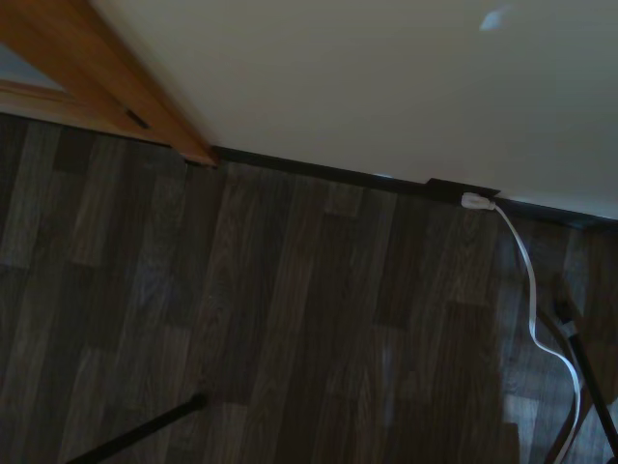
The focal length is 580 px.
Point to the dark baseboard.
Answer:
(319, 171)

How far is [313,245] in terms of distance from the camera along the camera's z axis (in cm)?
122.9

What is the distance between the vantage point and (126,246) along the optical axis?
1.227m

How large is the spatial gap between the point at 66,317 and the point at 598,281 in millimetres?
1127

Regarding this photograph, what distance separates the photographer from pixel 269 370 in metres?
1.220

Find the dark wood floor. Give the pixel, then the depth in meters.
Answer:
(289,319), 1.223 meters

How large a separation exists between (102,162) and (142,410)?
0.526 m

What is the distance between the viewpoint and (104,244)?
122.7 centimetres

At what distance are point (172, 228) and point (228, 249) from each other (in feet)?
0.416

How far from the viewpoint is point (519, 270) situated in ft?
4.034

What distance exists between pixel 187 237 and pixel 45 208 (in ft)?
0.996

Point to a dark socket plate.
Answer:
(460, 188)

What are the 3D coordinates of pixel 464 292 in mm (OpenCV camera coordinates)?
(312, 121, 1226)

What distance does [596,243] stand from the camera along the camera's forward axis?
1.249 m

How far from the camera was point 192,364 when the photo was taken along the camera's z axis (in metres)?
1.219

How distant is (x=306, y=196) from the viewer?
1.233m

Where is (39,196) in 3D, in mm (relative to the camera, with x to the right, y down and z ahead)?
(-586, -81, 1231)
